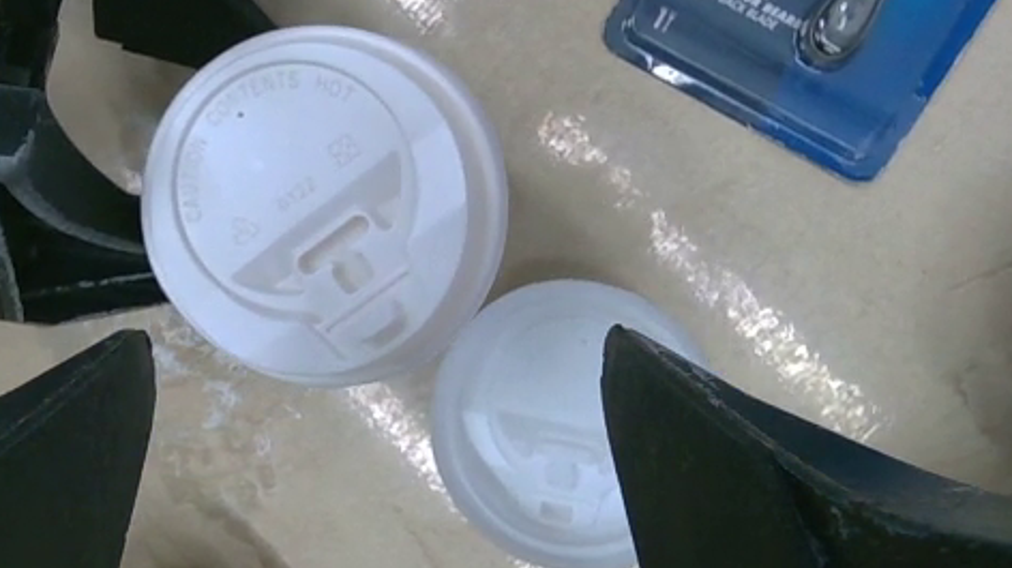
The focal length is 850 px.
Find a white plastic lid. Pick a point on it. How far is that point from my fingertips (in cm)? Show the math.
Where the fingertips would meet: pixel (375, 348), depth: about 14.9 cm
White plastic lid: pixel (326, 200), depth: about 19.7 cm
Forward = object depth - fingertip depth = 19.7 - 14.9 = 4.8 cm
Right of the fingertips: about -1.2 cm
Down from the fingertips: about -2.9 cm
Straight-line distance = sqrt(forward^2 + right^2 + down^2) = sqrt(4.8^2 + (-1.2)^2 + (-2.9)^2) = 5.7 cm
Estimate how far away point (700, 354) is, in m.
0.28
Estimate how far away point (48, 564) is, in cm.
10.2
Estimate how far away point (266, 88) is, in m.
0.20
